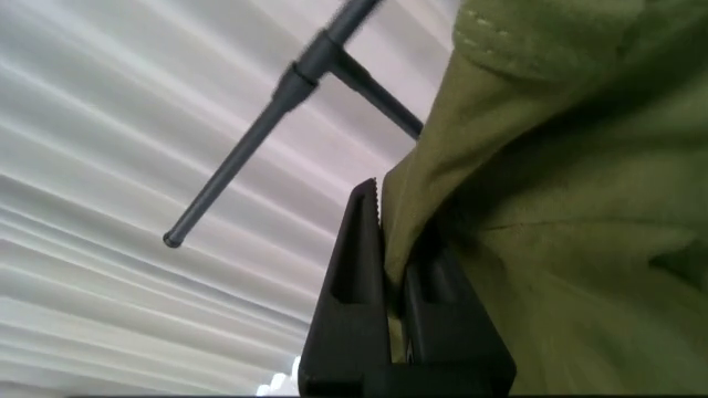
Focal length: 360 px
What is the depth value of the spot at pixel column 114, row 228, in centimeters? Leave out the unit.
128.1

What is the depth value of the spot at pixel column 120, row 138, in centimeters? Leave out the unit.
108.8

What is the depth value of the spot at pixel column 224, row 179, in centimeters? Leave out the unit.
45.9

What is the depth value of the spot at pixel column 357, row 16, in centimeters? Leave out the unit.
32.9

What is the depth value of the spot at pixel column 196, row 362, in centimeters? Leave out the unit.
191.0

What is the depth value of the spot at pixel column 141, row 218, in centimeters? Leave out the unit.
127.2

